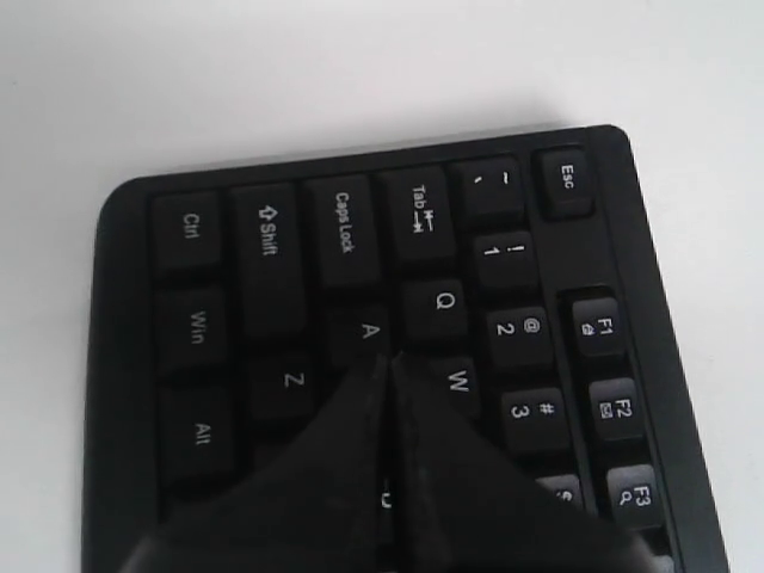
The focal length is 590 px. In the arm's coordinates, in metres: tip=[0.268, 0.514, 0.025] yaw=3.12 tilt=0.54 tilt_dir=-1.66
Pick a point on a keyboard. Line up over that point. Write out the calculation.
Keyboard: at (494, 257)
Where the gripper would land: (378, 414)
Error right in the picture ≈ 0.026 m
Error up in the picture ≈ 0.039 m
Picture right, in the arm's axes = (cos(yaw), sin(yaw)) = (cos(3.12), sin(3.12)) = (-1.000, 0.022)
Picture up, in the arm's axes = (-sin(yaw), cos(yaw)) = (-0.022, -1.000)
Move = error right × picture right + error up × picture up = 0.026 × (-1.000, 0.022) + 0.039 × (-0.022, -1.000) = (-0.027, -0.038) m
Goal = tip + move = (0.268, 0.514) + (-0.027, -0.038) = (0.241, 0.476) m
Length of the move = √((-0.027)² + (-0.038)²) = 0.047 m
Lined up before moving (within 0.02 m)? 0.047 ≥ 0.02, so no
